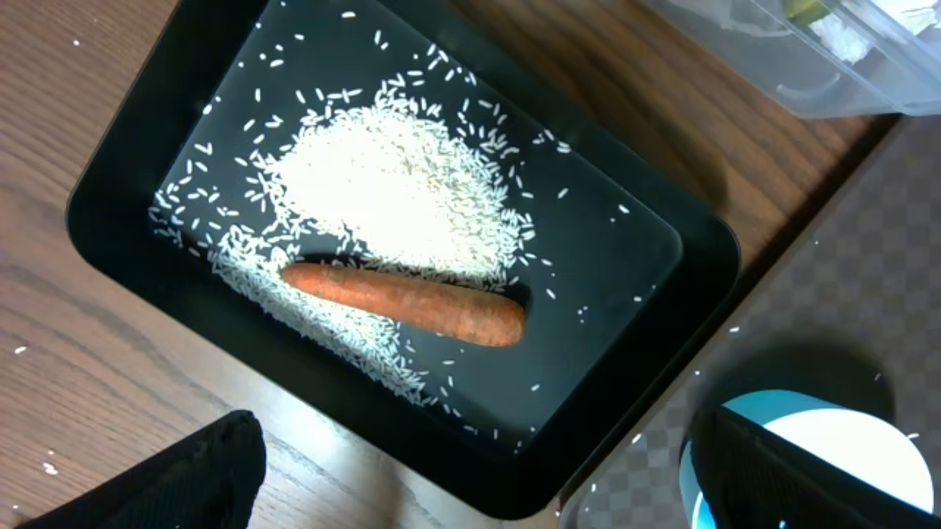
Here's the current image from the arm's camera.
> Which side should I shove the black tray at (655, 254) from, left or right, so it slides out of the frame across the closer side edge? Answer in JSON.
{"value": "left"}
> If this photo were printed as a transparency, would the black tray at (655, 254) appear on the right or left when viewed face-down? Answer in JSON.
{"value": "left"}
